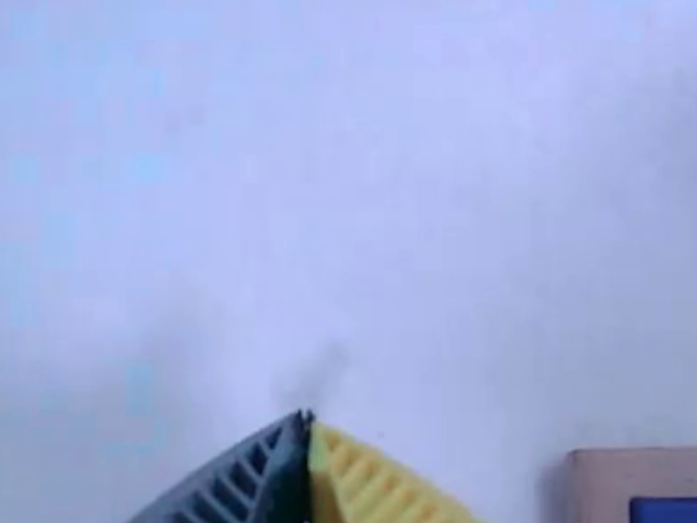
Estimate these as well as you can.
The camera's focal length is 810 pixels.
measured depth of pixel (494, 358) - 17.1 centimetres
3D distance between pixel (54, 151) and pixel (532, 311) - 11.6 centimetres
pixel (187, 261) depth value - 18.1 centimetres
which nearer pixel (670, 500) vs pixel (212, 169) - pixel (670, 500)
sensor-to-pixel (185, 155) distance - 19.1 centimetres
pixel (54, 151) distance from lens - 19.3 centimetres
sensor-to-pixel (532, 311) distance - 17.5 centimetres
